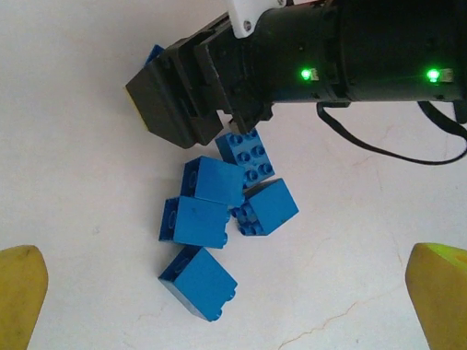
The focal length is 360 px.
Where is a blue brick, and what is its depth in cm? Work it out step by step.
Location: (195, 278)
Edge pixels: (175, 258), (222, 305)
Apparent size = sqrt((222 - 175)**2 + (305 - 258)**2) = 66 px
Actual size ~ 4.7 cm
Distance from the camera = focal length * actual size / apparent size = 360 * 4.7 / 66 = 25.6 cm
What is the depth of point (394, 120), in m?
0.435
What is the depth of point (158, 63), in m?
0.203
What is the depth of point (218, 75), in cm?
19.1
